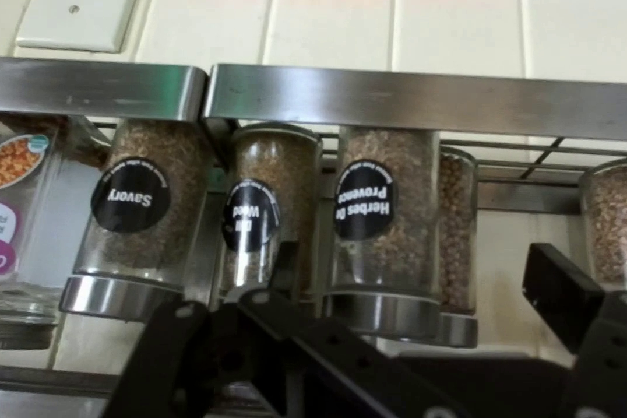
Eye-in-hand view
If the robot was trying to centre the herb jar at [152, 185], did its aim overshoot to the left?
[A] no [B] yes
[A] no

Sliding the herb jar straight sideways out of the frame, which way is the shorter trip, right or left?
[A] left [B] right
[A] left

